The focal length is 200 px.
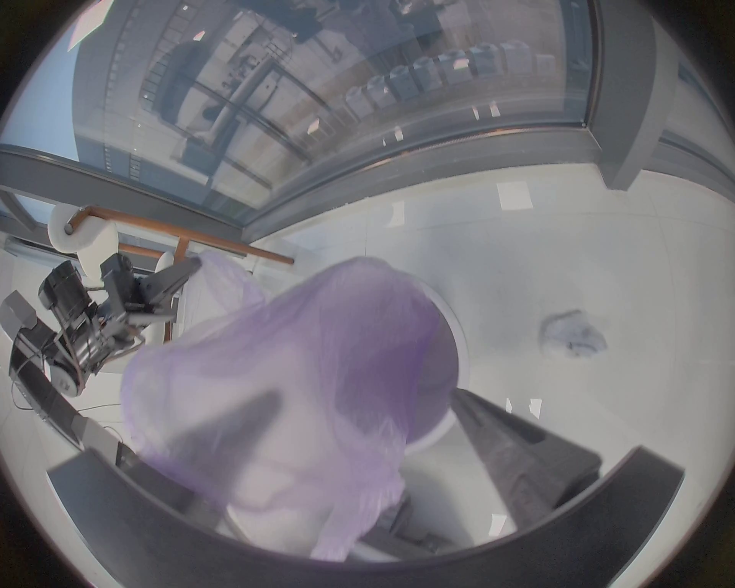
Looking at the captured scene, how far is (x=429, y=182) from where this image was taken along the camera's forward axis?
0.477 metres

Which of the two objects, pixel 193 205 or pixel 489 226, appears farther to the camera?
pixel 193 205

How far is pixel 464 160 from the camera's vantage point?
1.274 ft

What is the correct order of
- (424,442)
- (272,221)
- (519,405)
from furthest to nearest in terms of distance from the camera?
(272,221), (519,405), (424,442)

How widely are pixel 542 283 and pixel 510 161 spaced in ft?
0.966

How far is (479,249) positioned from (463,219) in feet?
0.266

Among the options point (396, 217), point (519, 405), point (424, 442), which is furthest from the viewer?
point (396, 217)

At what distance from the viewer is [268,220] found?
2.570ft

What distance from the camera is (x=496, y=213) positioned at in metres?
0.379

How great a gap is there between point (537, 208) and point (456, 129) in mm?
279

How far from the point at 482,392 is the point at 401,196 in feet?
1.705

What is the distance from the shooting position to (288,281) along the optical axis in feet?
2.295

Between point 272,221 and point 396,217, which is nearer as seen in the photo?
point 396,217

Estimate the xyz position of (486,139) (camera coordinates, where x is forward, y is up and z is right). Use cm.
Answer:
(35.6, 38.0, 29.2)

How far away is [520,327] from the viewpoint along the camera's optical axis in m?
0.330

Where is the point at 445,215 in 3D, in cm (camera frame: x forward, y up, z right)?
(44.3, 19.4, 19.1)

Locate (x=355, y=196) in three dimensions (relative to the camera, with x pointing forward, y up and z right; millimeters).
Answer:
(572, 305, -32)

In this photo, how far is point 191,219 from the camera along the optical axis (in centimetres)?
68.4

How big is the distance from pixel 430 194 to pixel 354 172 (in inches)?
9.93

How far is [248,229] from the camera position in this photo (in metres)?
0.877

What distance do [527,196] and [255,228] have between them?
1022 mm

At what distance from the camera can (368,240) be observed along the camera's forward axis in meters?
0.544

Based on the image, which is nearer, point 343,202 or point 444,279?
point 444,279
